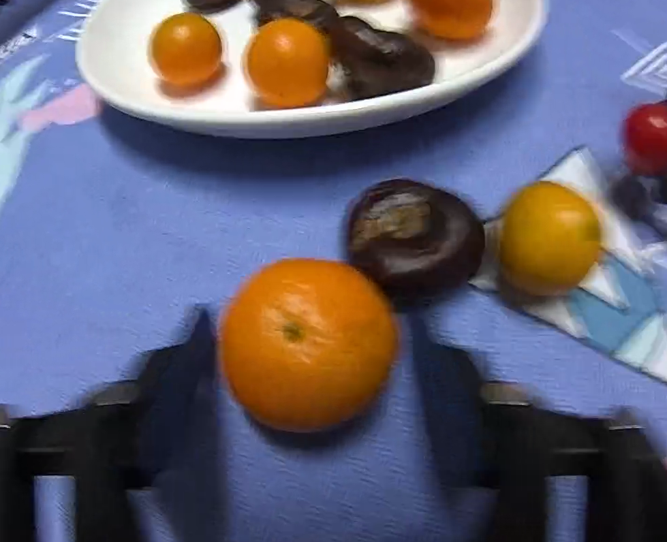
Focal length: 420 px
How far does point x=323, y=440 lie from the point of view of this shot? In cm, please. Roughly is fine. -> 12
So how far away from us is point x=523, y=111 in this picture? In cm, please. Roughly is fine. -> 17
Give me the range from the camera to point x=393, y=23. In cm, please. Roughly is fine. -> 19
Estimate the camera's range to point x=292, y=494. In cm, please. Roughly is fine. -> 11
